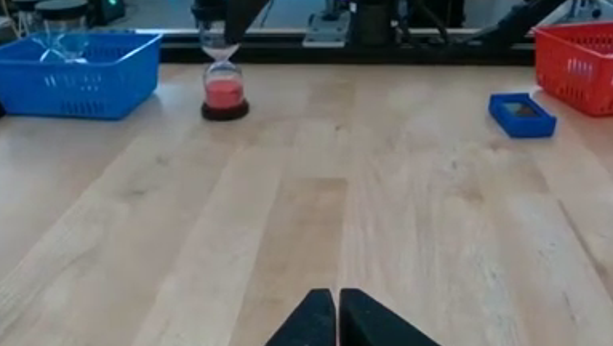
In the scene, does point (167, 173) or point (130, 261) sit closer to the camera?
point (130, 261)

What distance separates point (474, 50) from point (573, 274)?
0.39 m

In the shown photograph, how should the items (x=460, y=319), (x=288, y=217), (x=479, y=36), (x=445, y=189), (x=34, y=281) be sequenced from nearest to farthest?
(x=460, y=319) → (x=34, y=281) → (x=288, y=217) → (x=445, y=189) → (x=479, y=36)

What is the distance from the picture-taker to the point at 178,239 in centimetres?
31.6

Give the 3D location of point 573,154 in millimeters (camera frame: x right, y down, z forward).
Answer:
(206, -13, 409)

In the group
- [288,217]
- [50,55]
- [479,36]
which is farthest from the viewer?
[479,36]

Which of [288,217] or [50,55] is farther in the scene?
[50,55]

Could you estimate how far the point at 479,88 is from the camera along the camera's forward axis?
0.55 metres

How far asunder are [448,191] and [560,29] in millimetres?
272

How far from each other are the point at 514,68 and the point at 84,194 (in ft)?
1.56

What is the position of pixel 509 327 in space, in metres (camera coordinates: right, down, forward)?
(0.097, 0.074, 0.246)

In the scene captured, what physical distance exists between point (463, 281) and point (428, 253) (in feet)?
0.09

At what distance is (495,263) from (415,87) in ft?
0.98

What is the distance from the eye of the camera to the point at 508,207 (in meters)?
0.34

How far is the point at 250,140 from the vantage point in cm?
44.4

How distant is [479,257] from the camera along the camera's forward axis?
0.30 metres

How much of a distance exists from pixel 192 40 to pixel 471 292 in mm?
518

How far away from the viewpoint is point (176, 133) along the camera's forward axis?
45.8 centimetres

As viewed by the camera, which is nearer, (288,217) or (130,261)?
(130,261)

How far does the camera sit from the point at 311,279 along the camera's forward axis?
0.918 feet

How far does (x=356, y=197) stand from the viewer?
1.170ft

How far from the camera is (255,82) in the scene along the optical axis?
1.896ft

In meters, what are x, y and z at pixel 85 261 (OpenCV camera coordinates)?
(-0.131, 0.052, 0.297)
